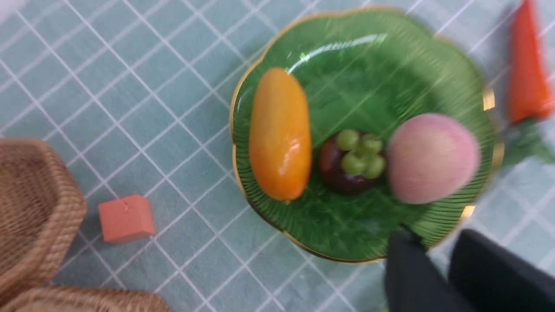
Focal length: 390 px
If a crop mistakenly cut the carrot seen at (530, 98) out of the photo, which half was kept, right or left? left
Want the carrot closer to the image centre? Push it from which side, left or right? right
